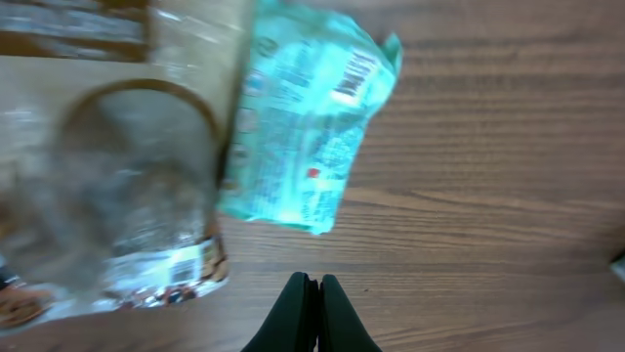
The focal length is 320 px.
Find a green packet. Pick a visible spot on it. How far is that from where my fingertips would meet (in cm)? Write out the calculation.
Where the fingertips would meet: at (310, 289), depth ≈ 9.5 cm
Green packet: at (319, 79), depth ≈ 15.9 cm
Forward = object depth - fingertip depth = 15.9 - 9.5 = 6.4 cm
Right of the fingertips ≈ 0.4 cm
Down from the fingertips ≈ -8.2 cm
Distance = √(forward² + right² + down²) = √(6.4² + 0.4² + (-8.2)²) = 10.4 cm
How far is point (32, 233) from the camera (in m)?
0.16
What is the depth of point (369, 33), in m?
0.17
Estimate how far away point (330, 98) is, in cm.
16.5
